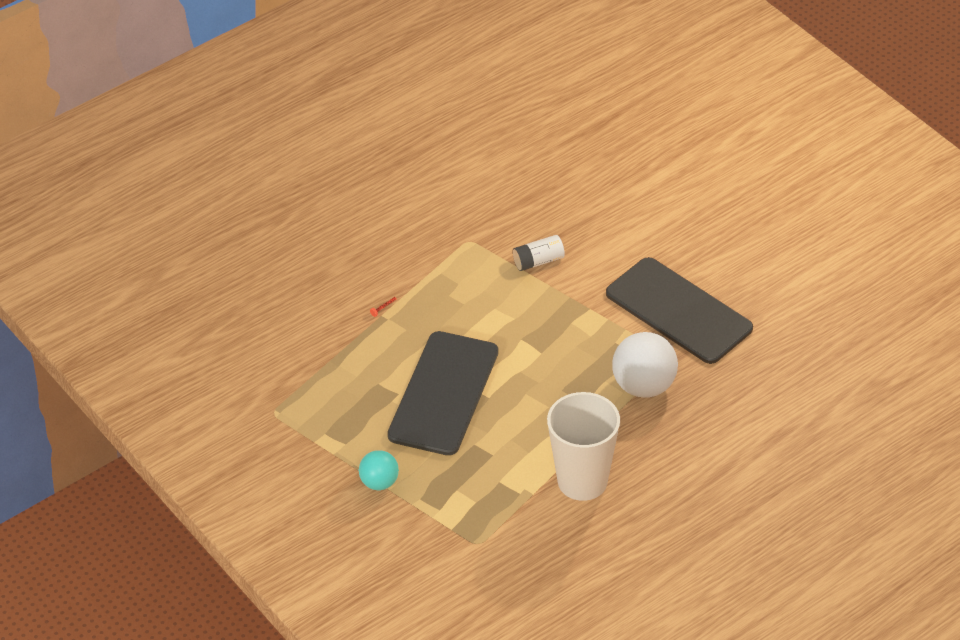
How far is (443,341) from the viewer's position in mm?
2834

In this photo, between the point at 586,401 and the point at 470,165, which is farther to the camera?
the point at 470,165

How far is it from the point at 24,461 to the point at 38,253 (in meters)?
0.55

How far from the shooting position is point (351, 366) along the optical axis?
9.262ft

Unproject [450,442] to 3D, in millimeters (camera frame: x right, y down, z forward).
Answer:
(-30, 123, 2740)

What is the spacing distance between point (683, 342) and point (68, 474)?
100.8cm

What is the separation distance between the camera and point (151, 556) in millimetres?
3423

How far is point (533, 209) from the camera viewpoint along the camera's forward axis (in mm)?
2976

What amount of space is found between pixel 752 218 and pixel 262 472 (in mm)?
622

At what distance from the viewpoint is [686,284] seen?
288.4 centimetres

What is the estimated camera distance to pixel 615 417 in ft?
8.70

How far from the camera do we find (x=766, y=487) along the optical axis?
270.5 centimetres

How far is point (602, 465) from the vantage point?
2.66m

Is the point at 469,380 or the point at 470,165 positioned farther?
the point at 470,165

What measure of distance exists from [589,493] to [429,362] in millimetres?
240

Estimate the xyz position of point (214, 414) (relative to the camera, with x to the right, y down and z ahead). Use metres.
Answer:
(-0.271, 0.097, 2.783)

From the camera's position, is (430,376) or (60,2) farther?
(60,2)
